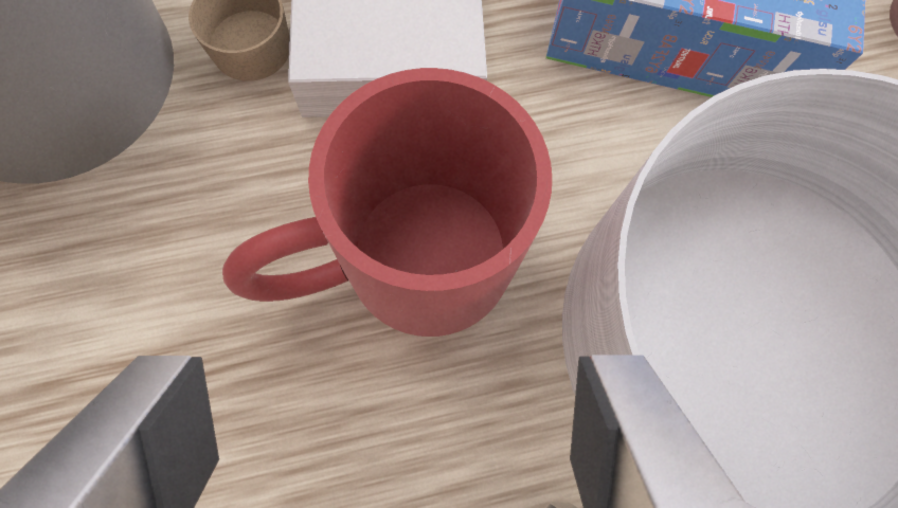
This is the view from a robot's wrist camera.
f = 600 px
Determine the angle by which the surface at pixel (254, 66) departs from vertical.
5 deg
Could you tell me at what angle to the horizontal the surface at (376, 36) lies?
0 deg
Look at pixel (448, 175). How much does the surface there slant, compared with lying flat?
89 deg
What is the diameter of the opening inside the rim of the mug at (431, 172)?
6.5 cm
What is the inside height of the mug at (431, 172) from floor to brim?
7.9 cm
